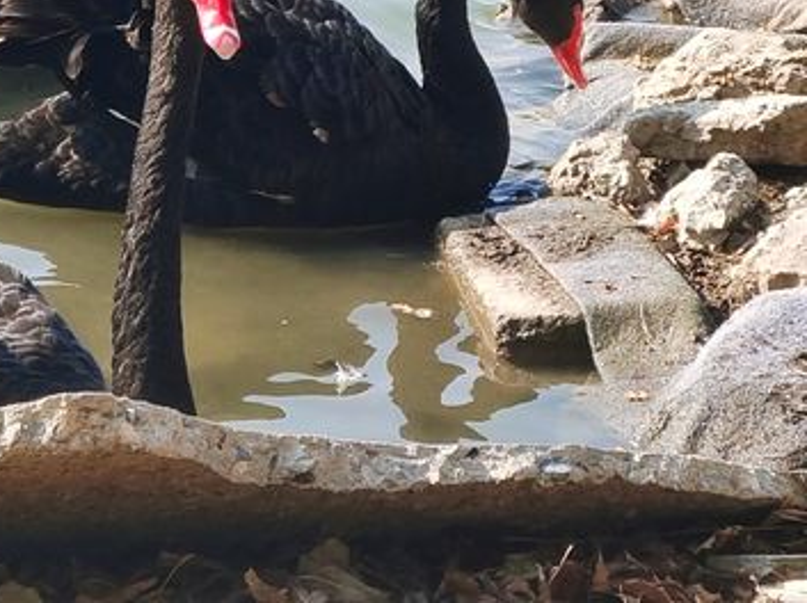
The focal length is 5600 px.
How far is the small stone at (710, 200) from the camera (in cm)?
1090.6
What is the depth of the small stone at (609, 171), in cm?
1171.9
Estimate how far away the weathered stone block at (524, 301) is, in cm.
1050.8
